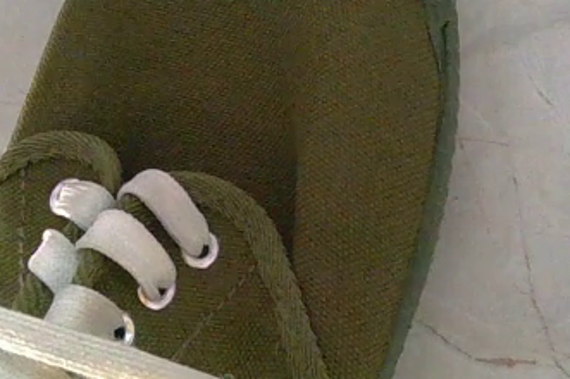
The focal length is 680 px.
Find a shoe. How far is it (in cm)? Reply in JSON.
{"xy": [254, 43], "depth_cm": 14.1}
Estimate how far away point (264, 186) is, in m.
0.13
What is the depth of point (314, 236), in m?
0.13
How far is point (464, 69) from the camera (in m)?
0.17
